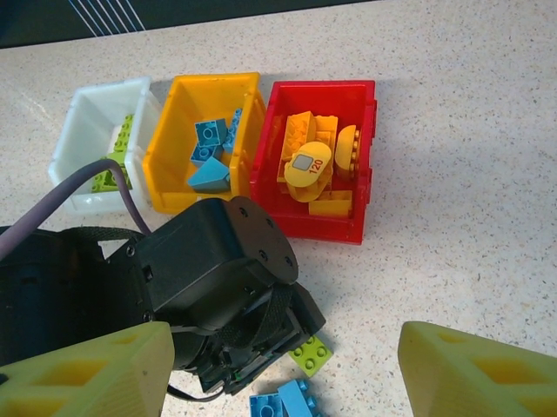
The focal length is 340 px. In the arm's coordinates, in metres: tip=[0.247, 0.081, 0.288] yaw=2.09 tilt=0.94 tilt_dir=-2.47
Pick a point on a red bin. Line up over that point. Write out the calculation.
Red bin: at (305, 221)
Going straight down, the gripper lands at: (339, 369)
Gap right in the image ≈ -0.023 m
Gap up in the image ≈ 0.145 m
Image right, in the arm's axes = (cos(yaw), sin(yaw)) = (cos(2.09), sin(2.09)) = (-0.496, 0.868)
Image up, in the arm's axes = (-sin(yaw), cos(yaw)) = (-0.868, -0.496)
Move = gap right × image right + gap up × image up = -0.023 × (-0.496, 0.868) + 0.145 × (-0.868, -0.496) = (-0.114, -0.092) m
Target = tip + move = (0.247, 0.081) + (-0.114, -0.092) = (0.133, -0.011) m
Distance to move = √((-0.114)² + (-0.092)²) = 0.146 m
Lined up already (within 0.02 m)? 0.146 ≥ 0.02, so no
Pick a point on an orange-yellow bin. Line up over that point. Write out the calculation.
Orange-yellow bin: at (170, 169)
Going straight down, the gripper lands at: (339, 369)
Gap right in the image ≈ -0.198 m
Gap up in the image ≈ 0.236 m
Image right, in the arm's axes = (cos(yaw), sin(yaw)) = (cos(2.09), sin(2.09)) = (-0.496, 0.868)
Image up, in the arm's axes = (-sin(yaw), cos(yaw)) = (-0.868, -0.496)
Move = gap right × image right + gap up × image up = -0.198 × (-0.496, 0.868) + 0.236 × (-0.868, -0.496) = (-0.107, -0.289) m
Target = tip + move = (0.247, 0.081) + (-0.107, -0.289) = (0.140, -0.208) m
Distance to move = √((-0.107)² + (-0.289)²) = 0.308 m
Lined up already (within 0.02 m)? 0.308 ≥ 0.02, so no
